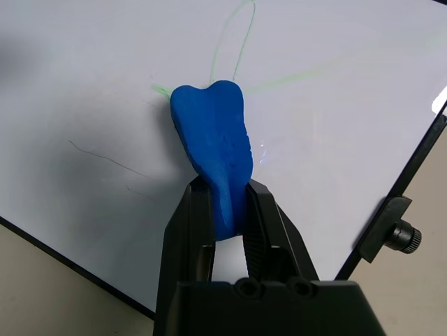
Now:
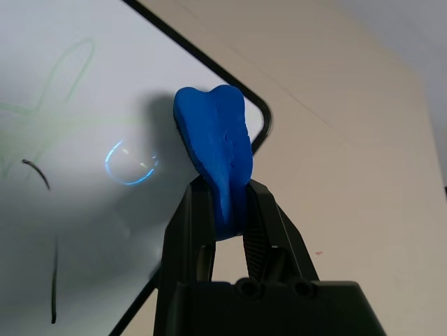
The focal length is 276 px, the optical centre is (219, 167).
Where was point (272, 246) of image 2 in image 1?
on the gripper
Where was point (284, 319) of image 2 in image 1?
on the gripper
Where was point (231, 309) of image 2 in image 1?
on the gripper
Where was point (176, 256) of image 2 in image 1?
on the gripper
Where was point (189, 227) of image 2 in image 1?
on the gripper
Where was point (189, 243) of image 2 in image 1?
on the gripper
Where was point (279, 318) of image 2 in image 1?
on the gripper
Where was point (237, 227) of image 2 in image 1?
on the gripper
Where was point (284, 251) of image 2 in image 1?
on the gripper
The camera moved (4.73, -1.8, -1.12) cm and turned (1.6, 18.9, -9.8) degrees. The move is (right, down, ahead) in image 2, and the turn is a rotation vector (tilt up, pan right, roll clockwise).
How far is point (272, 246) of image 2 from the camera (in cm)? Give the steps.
In image 1: it moves with the camera, so can't triangulate
Depth ~ 8.6 cm
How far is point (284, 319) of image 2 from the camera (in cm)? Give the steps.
In image 1: it moves with the camera, so can't triangulate
Depth ~ 5.7 cm
